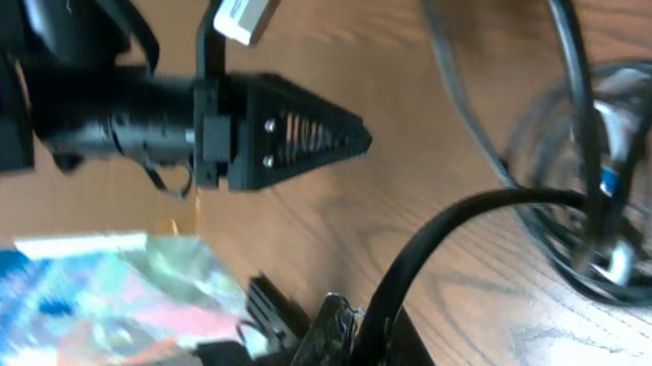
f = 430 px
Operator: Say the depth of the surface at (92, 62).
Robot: Roughly 0.257 m.
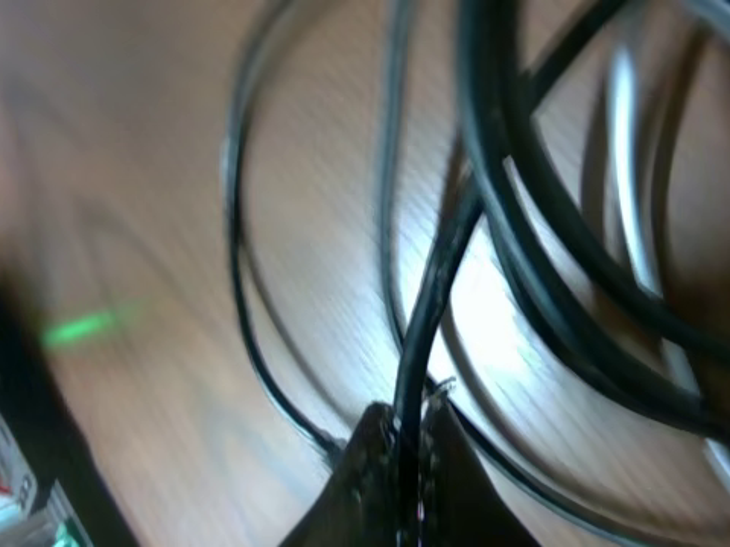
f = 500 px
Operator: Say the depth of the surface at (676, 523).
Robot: Roughly 0.101 m.
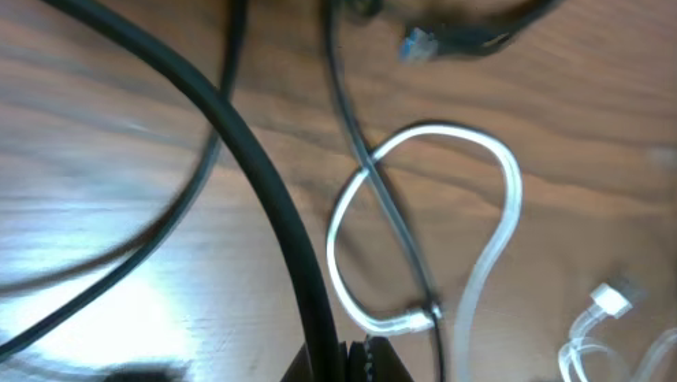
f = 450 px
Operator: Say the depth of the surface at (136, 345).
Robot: Roughly 0.166 m.
